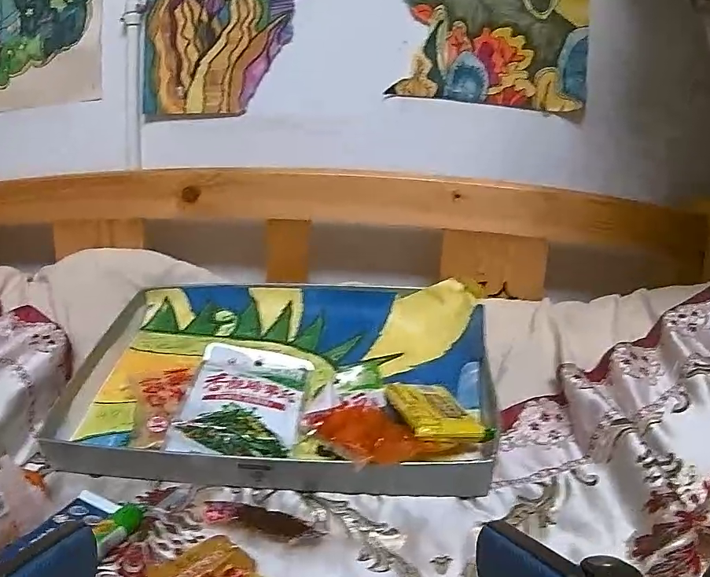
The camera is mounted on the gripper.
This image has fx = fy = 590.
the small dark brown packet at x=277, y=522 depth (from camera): 357 millimeters
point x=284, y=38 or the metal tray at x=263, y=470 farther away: point x=284, y=38
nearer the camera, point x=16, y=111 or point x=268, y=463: point x=268, y=463
